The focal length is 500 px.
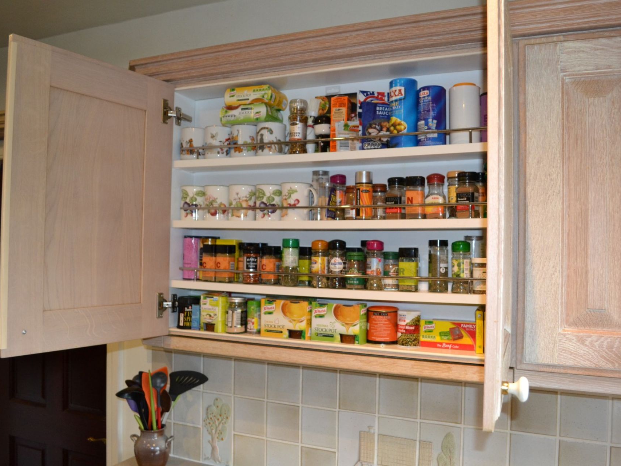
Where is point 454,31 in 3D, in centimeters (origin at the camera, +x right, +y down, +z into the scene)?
(36, -50, 124)

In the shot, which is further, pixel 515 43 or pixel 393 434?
pixel 393 434

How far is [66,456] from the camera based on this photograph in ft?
7.57

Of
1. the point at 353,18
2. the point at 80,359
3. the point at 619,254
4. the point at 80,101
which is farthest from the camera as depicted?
the point at 80,359

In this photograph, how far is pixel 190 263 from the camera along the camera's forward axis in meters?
1.61

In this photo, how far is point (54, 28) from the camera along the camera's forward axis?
2187mm

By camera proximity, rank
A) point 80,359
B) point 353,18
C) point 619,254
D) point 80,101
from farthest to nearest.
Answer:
point 80,359, point 353,18, point 80,101, point 619,254

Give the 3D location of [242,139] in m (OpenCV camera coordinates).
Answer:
(-0.21, -0.29, 1.58)

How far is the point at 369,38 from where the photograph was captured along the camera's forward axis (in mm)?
1322

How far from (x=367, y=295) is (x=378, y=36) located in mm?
678

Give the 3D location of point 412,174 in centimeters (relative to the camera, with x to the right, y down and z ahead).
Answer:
(30, -17, 146)

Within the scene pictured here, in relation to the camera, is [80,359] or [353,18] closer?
[353,18]

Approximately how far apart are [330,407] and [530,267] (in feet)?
2.69

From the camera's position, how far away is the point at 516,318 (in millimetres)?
1149

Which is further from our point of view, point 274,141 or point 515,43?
point 274,141

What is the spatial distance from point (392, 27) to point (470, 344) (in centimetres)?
84

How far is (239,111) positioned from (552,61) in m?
0.89

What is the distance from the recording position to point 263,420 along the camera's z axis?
1.73m

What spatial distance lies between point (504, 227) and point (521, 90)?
0.50 meters

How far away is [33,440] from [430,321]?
6.90 feet

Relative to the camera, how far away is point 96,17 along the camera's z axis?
6.74 feet

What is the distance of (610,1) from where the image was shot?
1.08 m

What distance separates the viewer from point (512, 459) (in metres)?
1.42
